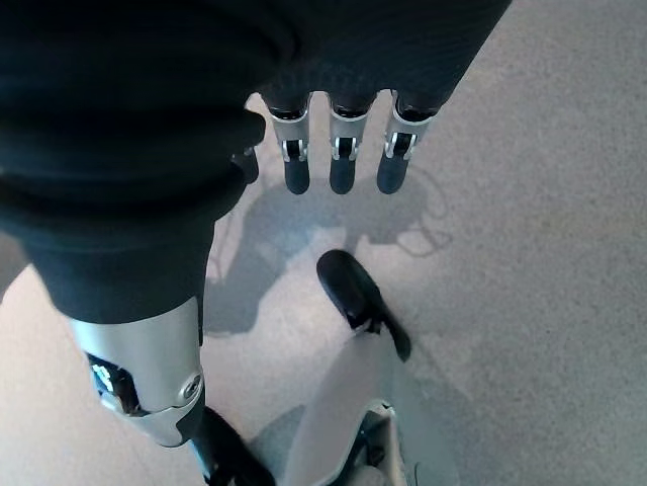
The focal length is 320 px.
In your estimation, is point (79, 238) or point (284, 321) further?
point (284, 321)

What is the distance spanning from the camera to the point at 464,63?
0.280 feet

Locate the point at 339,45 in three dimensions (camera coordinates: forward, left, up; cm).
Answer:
(7.3, -0.7, 4.8)

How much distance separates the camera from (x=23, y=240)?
63 millimetres

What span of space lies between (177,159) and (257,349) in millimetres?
531

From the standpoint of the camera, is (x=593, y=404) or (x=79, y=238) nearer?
(x=79, y=238)

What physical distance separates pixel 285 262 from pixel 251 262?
0.203ft

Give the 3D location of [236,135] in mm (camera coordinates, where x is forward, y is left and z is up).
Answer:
(72, 16, 28)

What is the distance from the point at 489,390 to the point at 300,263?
1.135ft

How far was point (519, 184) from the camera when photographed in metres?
0.475

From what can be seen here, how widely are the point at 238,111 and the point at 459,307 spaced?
0.501 m

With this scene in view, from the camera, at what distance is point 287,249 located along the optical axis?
54.8 cm

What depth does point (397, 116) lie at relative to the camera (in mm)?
133

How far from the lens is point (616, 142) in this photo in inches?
17.56

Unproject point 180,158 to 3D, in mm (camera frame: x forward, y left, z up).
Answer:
(63, 25, 20)

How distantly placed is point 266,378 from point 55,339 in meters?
0.440

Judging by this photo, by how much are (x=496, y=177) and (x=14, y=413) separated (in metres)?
1.010

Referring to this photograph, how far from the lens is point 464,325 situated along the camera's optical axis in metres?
0.493

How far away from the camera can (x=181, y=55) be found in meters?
0.054

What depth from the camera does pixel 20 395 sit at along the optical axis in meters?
0.662

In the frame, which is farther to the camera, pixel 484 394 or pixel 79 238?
pixel 484 394
